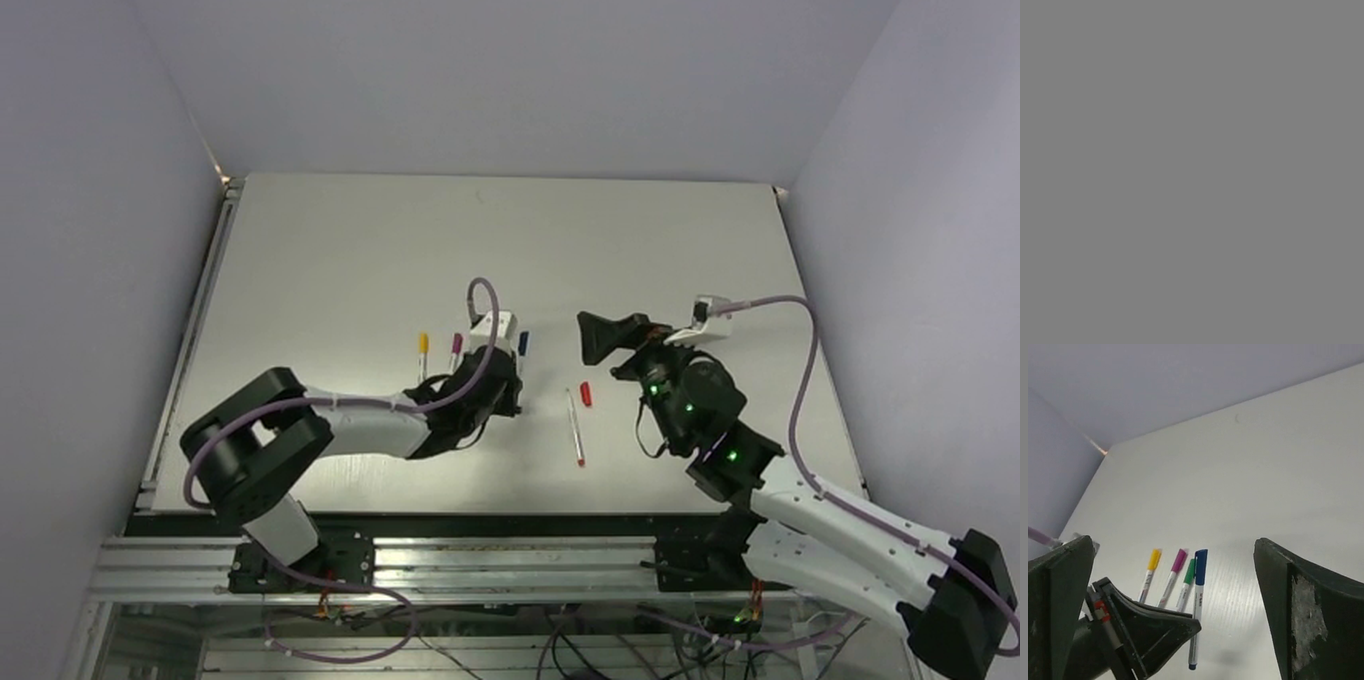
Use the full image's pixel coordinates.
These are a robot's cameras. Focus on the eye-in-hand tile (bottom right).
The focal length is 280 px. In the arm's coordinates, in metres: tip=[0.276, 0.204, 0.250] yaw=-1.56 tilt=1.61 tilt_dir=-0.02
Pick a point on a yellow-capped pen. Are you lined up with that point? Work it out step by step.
Yellow-capped pen: pixel (1150, 571)
Where the gripper would land if lowered straight down: (1302, 649)
Gap right in the picture ≈ -0.218 m
Gap up in the picture ≈ 0.158 m
Picture right, in the arm's axes = (cos(yaw), sin(yaw)) = (cos(-1.56), sin(-1.56)) = (0.011, -1.000)
Picture up, in the arm's axes = (-sin(yaw), cos(yaw)) = (1.000, 0.011)
Move = gap right · picture right + gap up · picture up = -0.218 · (0.011, -1.000) + 0.158 · (1.000, 0.011) = (0.156, 0.220) m
Goal = tip + move = (0.276, 0.204) + (0.156, 0.220) = (0.432, 0.424) m
Distance to move = √(0.156² + 0.220²) = 0.270 m
Lined up (within 0.02 m)? 0.270 ≥ 0.02, so no
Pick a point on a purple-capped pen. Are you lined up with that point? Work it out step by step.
Purple-capped pen: pixel (1173, 571)
Where the gripper would land if lowered straight down: (1302, 649)
Gap right in the picture ≈ -0.165 m
Gap up in the picture ≈ 0.142 m
Picture right, in the arm's axes = (cos(yaw), sin(yaw)) = (cos(-1.56), sin(-1.56)) = (0.011, -1.000)
Picture up, in the arm's axes = (-sin(yaw), cos(yaw)) = (1.000, 0.011)
Move = gap right · picture right + gap up · picture up = -0.165 · (0.011, -1.000) + 0.142 · (1.000, 0.011) = (0.140, 0.167) m
Goal = tip + move = (0.276, 0.204) + (0.140, 0.167) = (0.416, 0.371) m
Distance to move = √(0.140² + 0.167²) = 0.218 m
Lined up (within 0.02 m)? 0.218 ≥ 0.02, so no
